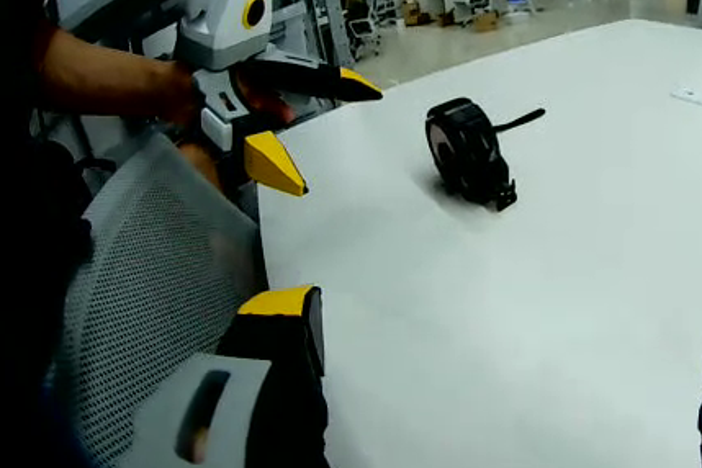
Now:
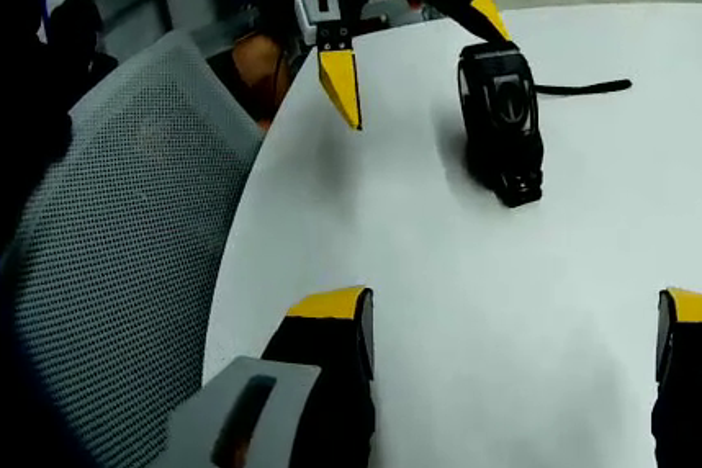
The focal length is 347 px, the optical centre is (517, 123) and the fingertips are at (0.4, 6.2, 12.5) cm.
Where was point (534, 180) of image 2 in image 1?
[509, 188]
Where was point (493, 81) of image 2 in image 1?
[466, 125]
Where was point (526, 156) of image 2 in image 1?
[497, 174]
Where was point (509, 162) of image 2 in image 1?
[490, 180]
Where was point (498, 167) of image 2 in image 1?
[482, 186]
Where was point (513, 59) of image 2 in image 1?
[472, 108]
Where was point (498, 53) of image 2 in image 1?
[461, 106]
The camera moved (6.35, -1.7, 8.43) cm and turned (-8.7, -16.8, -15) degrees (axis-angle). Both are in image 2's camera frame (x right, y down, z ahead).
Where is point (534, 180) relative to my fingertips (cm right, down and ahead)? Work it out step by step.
Same point in image 1: (509, 188)
Lens distortion: small
With the camera's turn undone = (509, 188) rotated by (8.7, 16.8, 15) degrees = (601, 145)
Shift in x = 601 - 534 = 67 px
Pixels from centre = 601 - 517 = 84 px
Depth = (focal length · move right - pixels from centre · move ahead) / shift = (347 · 6.35 - 84 · 8.43) / 67 = (2203.45 - 708.12) / 67 = 1495.33 / 67 = 22.3 cm
Right of the camera = (x - centre x) · depth / focal length = (534 - 517) · 22.3 / 347 = 1.1 cm
Down from the camera = (y - centre y) · depth / focal length = (180 - 123) · 22.3 / 347 = 3.7 cm
From the fingertips = (right, down, depth) - fingertips = (1.1, 3.7, 22.3) - (0.4, 6.2, 12.5) = (0.7, -2.5, 9.8) cm
If I closed now, would that point be between the fingertips? no
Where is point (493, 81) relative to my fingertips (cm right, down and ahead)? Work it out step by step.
Same point in image 1: (466, 125)
Lens distortion: small
With the camera's turn undone = (466, 125) rotated by (8.7, 16.8, 15) degrees = (576, 72)
Shift in x = 576 - 493 = 83 px
Pixels from centre = 576 - 517 = 59 px
Depth = (focal length · move right - pixels from centre · move ahead) / shift = (347 · 6.35 - 59 · 8.43) / 83 = (2203.45 - 497.37) / 83 = 1706.08 / 83 = 20.6 cm
Right of the camera = (x - centre x) · depth / focal length = (493 - 517) · 20.6 / 347 = -1.4 cm
Down from the camera = (y - centre y) · depth / focal length = (81 - 123) · 20.6 / 347 = -2.5 cm
From the fingertips = (right, down, depth) - fingertips = (-1.4, -2.5, 20.6) - (0.4, 6.2, 12.5) = (-1.8, -8.7, 8.1) cm
If I closed now, would that point be between the fingertips? no
